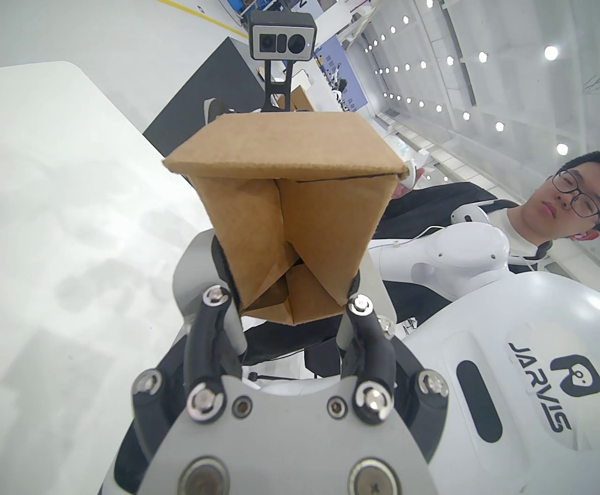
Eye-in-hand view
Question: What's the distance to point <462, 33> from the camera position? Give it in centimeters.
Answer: 411.7 cm

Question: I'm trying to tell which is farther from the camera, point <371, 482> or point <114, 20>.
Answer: Point <114, 20>

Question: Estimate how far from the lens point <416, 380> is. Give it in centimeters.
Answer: 7.2 cm

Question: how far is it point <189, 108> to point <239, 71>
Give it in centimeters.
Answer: 28.9 cm

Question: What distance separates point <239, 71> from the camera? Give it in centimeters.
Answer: 89.1 cm

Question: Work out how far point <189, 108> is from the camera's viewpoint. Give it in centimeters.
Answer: 100.0 cm

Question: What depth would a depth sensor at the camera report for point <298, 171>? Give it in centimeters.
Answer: 6.6 cm

